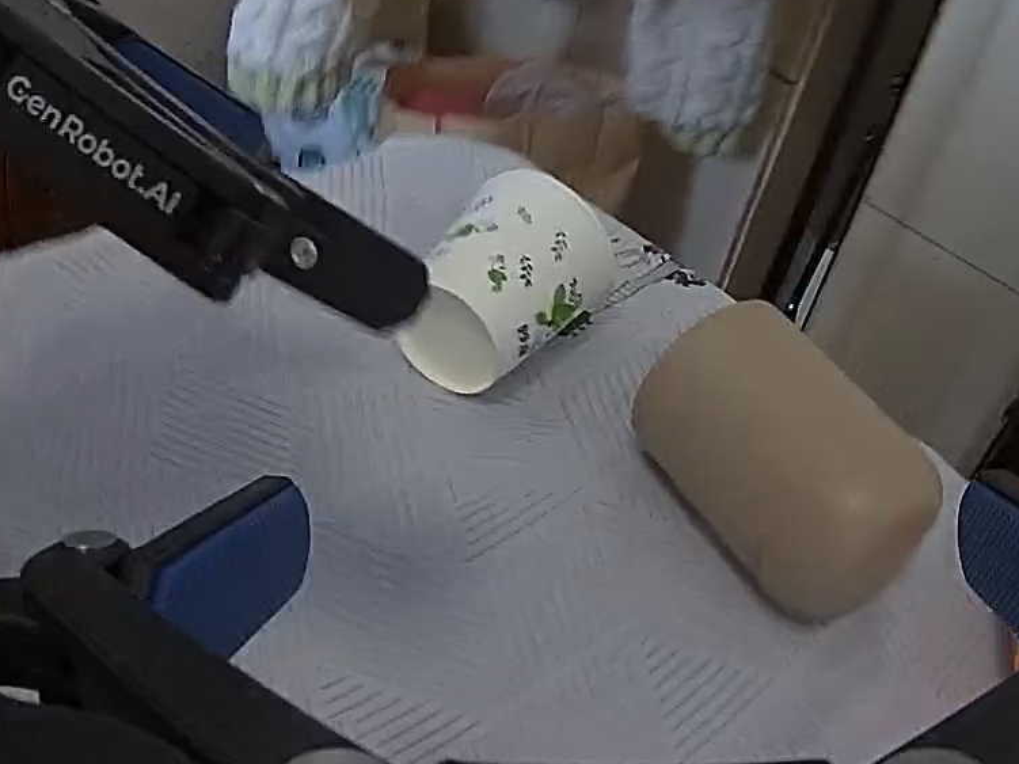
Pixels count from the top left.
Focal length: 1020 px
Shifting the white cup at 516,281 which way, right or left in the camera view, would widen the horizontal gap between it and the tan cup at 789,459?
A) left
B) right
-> A)
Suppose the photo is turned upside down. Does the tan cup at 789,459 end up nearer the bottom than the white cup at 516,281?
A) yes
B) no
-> B)
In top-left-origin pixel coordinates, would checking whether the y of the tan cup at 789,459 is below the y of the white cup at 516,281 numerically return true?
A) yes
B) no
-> B)
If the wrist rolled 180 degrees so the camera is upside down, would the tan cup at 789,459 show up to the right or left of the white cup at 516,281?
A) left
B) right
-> A)
